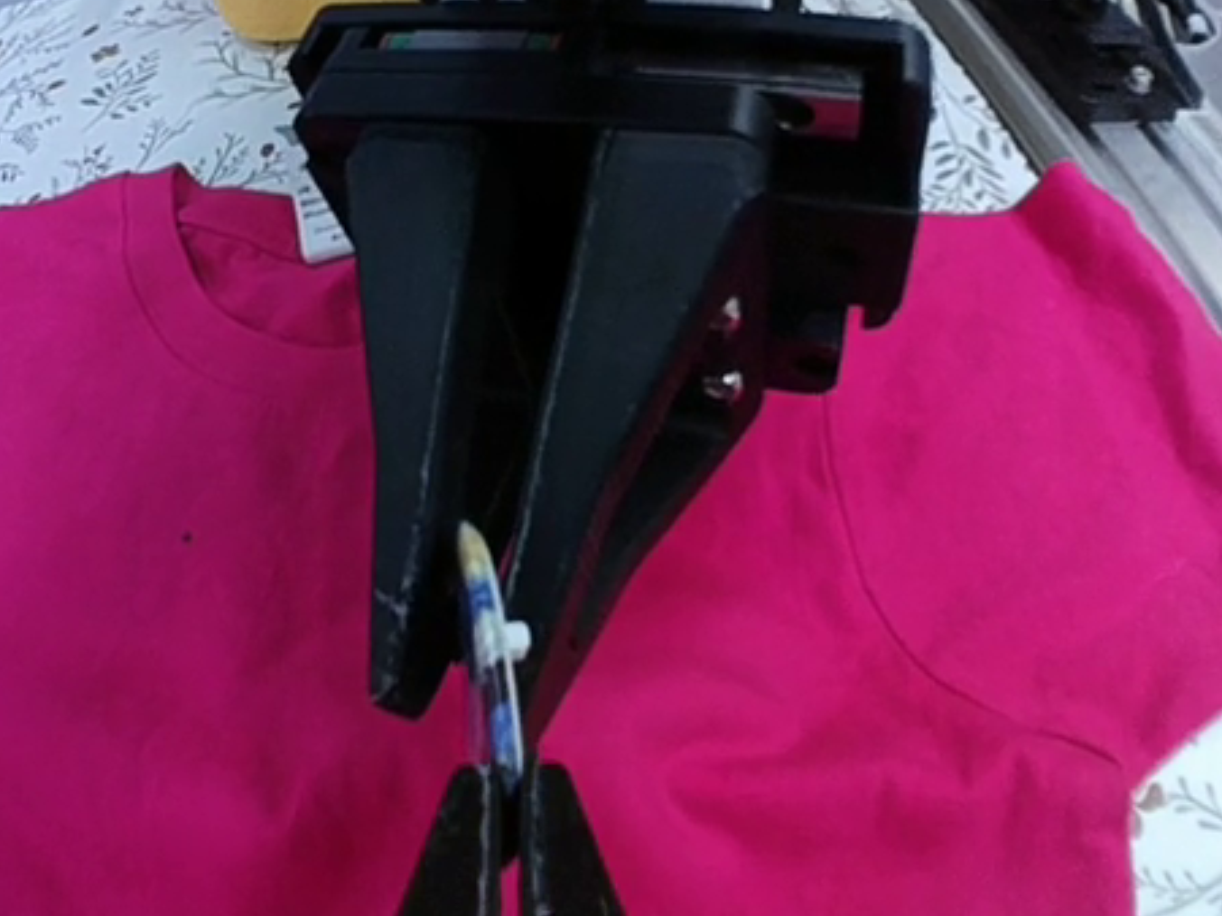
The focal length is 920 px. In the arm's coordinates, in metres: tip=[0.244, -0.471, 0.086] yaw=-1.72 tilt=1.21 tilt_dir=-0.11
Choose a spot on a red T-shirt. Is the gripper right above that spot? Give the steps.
Red T-shirt: pixel (9, 714)
Where the gripper would land: (557, 898)
Gap right in the picture ≈ -0.131 m
Gap up in the picture ≈ 0.036 m
Picture right, in the arm's axes = (cos(yaw), sin(yaw)) = (cos(-1.72), sin(-1.72)) = (-0.149, -0.989)
Picture up, in the arm's axes = (-sin(yaw), cos(yaw)) = (0.989, -0.149)
Move = gap right × picture right + gap up × picture up = -0.131 × (-0.149, -0.989) + 0.036 × (0.989, -0.149) = (0.055, 0.124) m
Goal = tip + move = (0.244, -0.471) + (0.055, 0.124) = (0.299, -0.347) m
Length of the move = √(0.055² + 0.124²) = 0.136 m
Lined up (within 0.02 m)? 0.136 ≥ 0.02, so no
